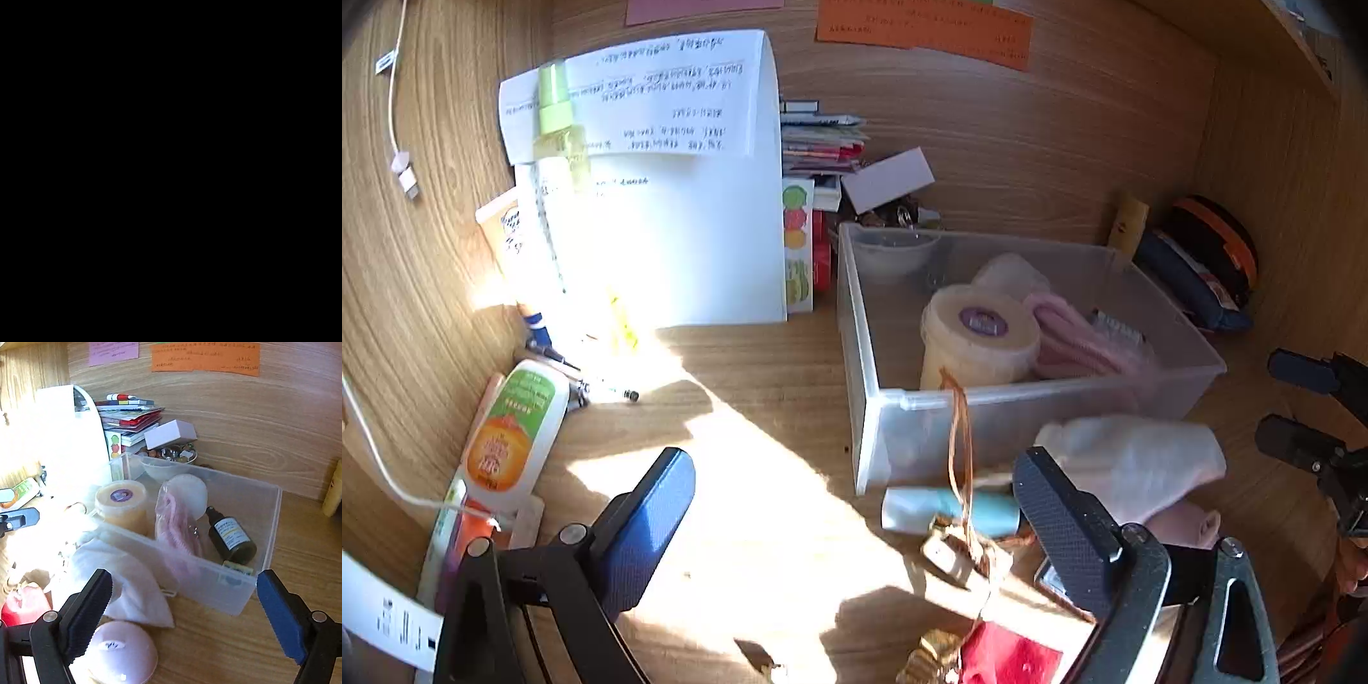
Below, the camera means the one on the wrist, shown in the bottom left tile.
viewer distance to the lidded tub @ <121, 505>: 24.3 centimetres
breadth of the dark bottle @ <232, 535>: 4.1 centimetres
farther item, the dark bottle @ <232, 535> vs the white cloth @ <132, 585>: the dark bottle
